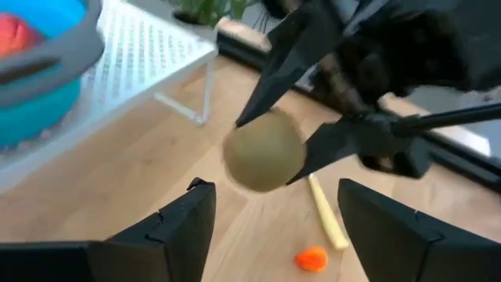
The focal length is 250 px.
How far to the left or right of where the gripper is pointing is the brownish-green oval fruit at (263, 146)?
left: 0.5 cm
Would the brownish-green oval fruit at (263, 146) remain out ahead of the end effector after it moves 6 cm forward?
A) Yes
B) No
B) No
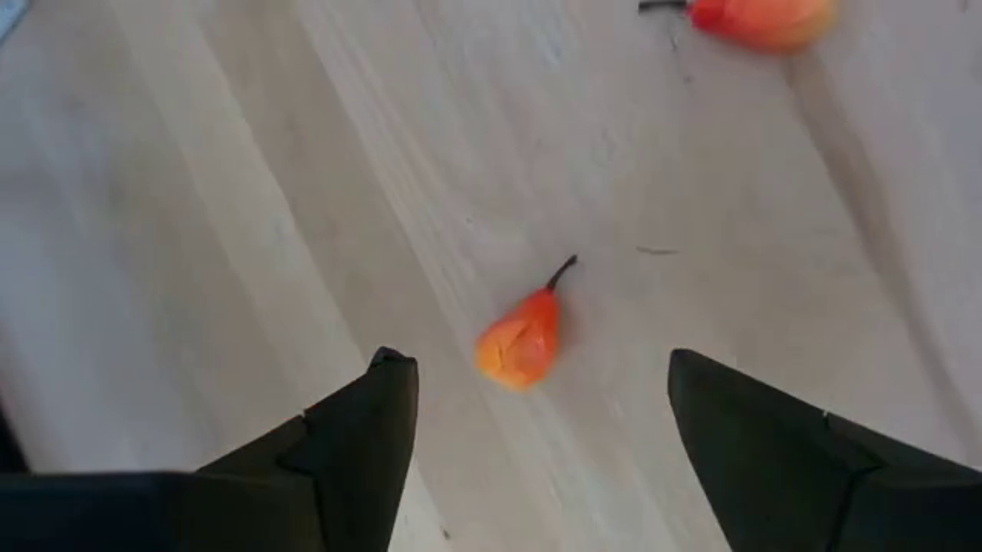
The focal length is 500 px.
How far to the left or right of where the gripper is pointing is the long red-orange-yellow toy fruit at (519, 339)?
left: 0.2 cm
Would the long red-orange-yellow toy fruit at (519, 339) remain out ahead of the end effector after it moves 2.3 cm forward?
A) No
B) Yes
B) Yes
